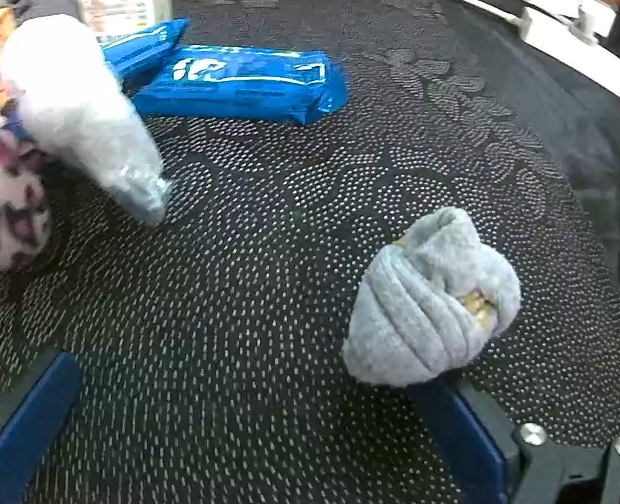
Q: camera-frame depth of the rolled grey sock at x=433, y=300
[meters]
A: approximately 0.090 meters
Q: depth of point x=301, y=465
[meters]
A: approximately 0.100 meters
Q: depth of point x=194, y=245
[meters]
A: approximately 0.135 meters
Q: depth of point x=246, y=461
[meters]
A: approximately 0.098 meters
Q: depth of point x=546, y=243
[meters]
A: approximately 0.157 meters
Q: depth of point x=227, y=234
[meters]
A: approximately 0.139 meters
